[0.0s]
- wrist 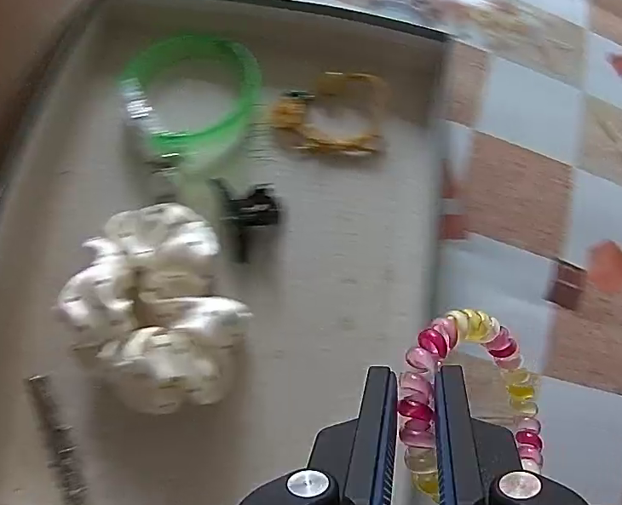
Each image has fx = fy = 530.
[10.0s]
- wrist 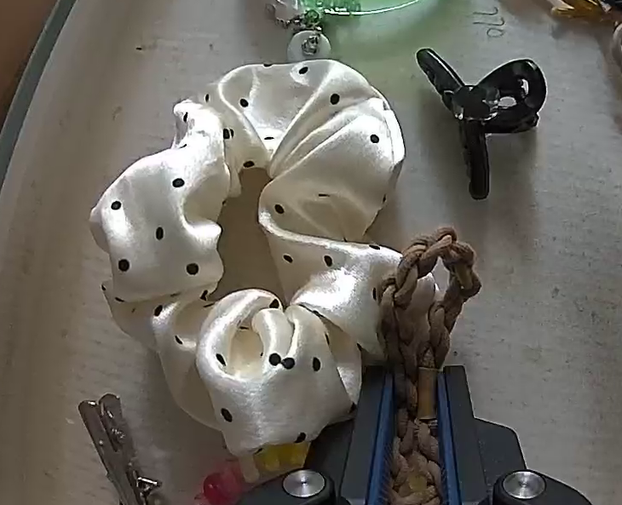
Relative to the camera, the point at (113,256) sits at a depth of 107 millimetres.
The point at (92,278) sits 147 millimetres from the camera.
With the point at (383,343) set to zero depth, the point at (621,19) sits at 20 millimetres.
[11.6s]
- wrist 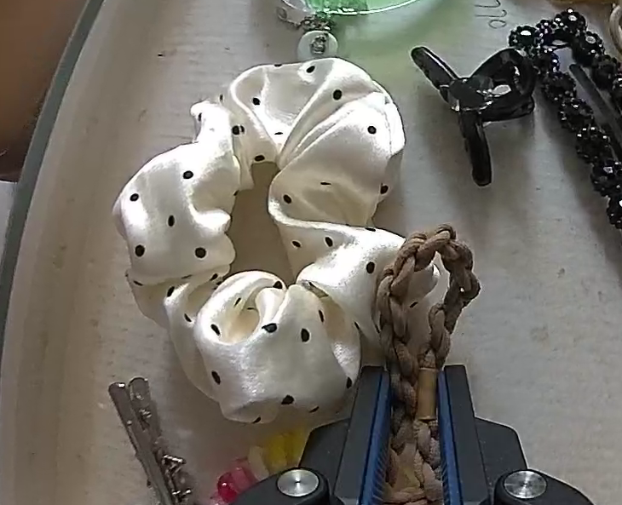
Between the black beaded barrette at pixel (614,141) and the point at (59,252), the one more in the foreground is the black beaded barrette at pixel (614,141).
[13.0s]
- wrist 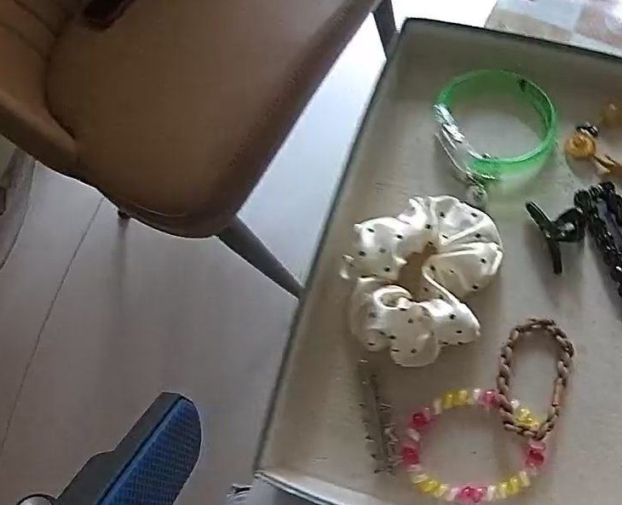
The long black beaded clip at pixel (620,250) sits 258 millimetres from the camera.
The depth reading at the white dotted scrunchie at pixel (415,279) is 277 millimetres.
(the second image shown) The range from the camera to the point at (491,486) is 78 millimetres.
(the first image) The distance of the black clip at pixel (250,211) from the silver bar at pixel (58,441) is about 144 millimetres.
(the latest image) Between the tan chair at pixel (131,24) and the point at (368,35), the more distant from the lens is the point at (368,35).
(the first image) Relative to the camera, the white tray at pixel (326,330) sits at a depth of 245 millimetres.
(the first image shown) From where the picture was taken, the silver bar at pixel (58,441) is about 217 millimetres away.
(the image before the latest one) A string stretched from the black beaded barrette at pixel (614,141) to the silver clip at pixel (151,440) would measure 159 millimetres.
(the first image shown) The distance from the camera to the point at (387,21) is 270 millimetres.
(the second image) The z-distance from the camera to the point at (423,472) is 118 millimetres.
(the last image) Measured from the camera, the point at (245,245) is 658 millimetres away.
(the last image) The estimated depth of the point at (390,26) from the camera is 757 millimetres.
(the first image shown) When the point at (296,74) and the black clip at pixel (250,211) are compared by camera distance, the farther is the point at (296,74).
